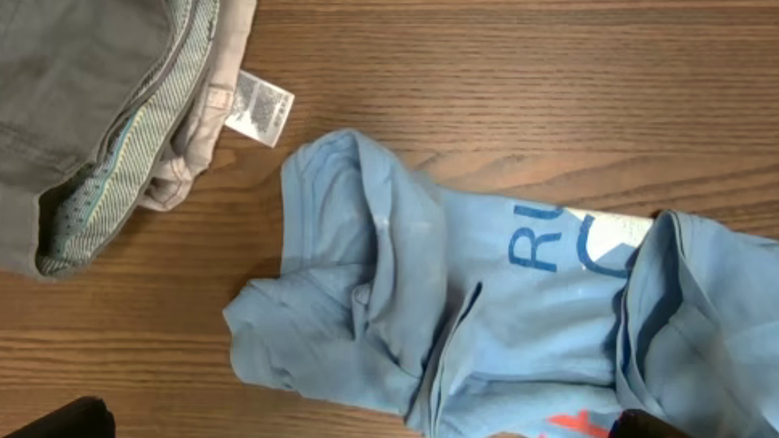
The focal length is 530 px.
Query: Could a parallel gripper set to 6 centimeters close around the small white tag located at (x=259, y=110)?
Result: Yes.
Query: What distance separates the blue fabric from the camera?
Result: Around 29.4 centimeters.
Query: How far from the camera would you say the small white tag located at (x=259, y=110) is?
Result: Around 33.5 centimeters.
